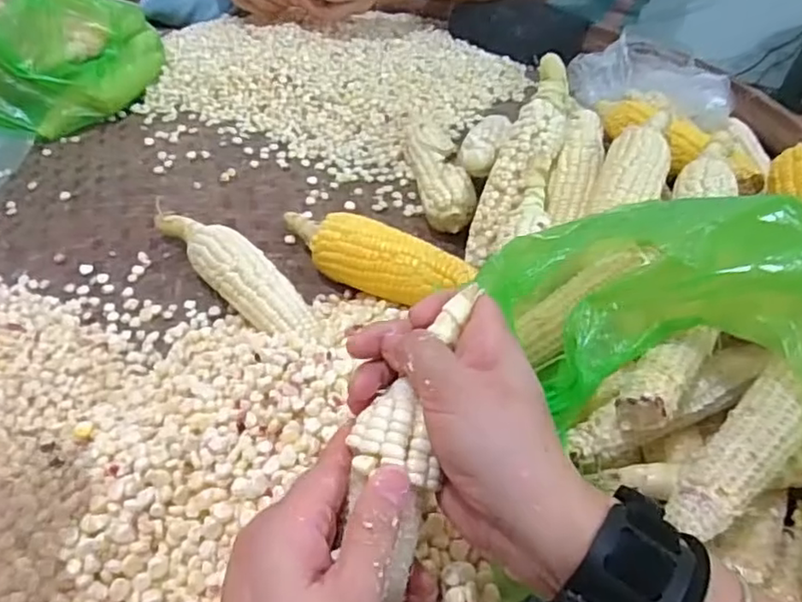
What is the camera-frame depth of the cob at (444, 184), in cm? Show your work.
Edges: (415, 121), (455, 233)
Real size parallel to the image plane ≈ 12.0 cm
Apparent size = sqrt((455 - 415)^2 + (233 - 121)^2) = 119 px
Focal length ≈ 640 px
Distance from the camera = focal length * real size / apparent size = 640 * 12.0 / 119 = 64.5 cm
